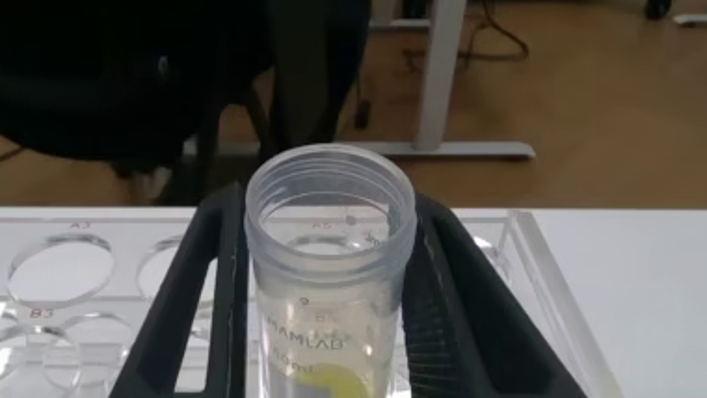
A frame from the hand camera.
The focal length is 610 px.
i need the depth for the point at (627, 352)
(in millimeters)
Roughly 240 mm.
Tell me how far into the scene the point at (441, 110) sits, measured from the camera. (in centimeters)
Roughly 159.6 cm.
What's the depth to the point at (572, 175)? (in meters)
Roughly 1.669 m.
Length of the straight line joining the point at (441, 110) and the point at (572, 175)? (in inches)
Roughly 15.3 in.
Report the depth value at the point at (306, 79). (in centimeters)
Roughly 103.3 cm.
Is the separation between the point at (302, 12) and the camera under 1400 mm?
Yes.
